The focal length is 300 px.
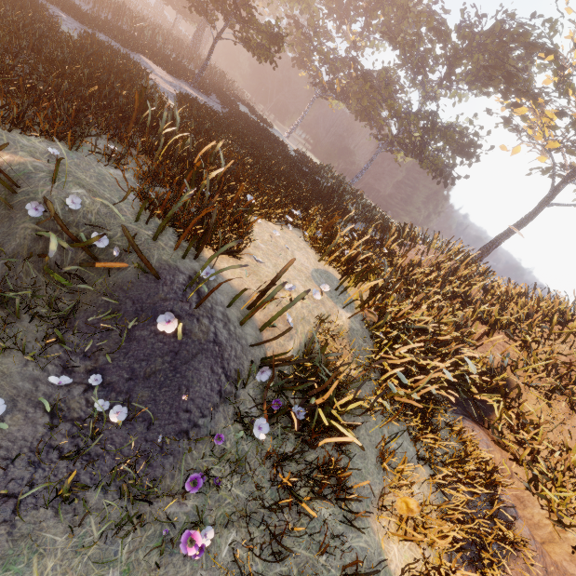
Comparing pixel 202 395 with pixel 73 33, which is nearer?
pixel 202 395

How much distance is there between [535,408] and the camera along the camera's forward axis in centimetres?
933

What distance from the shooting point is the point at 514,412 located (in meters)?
9.21

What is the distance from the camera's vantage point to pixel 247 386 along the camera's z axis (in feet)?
14.4

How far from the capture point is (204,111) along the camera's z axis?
13.3m

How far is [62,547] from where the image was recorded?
263cm

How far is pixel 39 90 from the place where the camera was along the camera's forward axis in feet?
18.2

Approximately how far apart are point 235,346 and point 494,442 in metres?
8.45

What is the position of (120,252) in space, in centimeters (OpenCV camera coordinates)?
(-259, -55, 457)

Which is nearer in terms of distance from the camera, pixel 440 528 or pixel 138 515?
pixel 138 515

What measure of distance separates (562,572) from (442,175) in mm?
29928

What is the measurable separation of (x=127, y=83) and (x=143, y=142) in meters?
5.13

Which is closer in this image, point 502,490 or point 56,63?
point 502,490

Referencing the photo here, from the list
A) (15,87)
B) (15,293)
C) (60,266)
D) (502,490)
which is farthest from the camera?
(502,490)

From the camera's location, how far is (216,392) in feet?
12.9

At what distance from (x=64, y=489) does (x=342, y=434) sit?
3516 millimetres

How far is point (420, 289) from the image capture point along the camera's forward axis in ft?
39.6

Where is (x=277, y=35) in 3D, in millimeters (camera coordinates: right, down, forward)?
(-589, -14453, 16898)

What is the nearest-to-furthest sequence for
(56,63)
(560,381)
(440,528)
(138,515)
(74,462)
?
1. (74,462)
2. (138,515)
3. (440,528)
4. (56,63)
5. (560,381)

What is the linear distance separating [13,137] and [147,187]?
1.97m

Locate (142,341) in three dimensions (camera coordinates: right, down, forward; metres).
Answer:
(-1.95, 0.72, 4.00)

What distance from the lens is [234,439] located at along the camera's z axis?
13.0ft

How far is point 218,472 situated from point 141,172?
5.81 metres
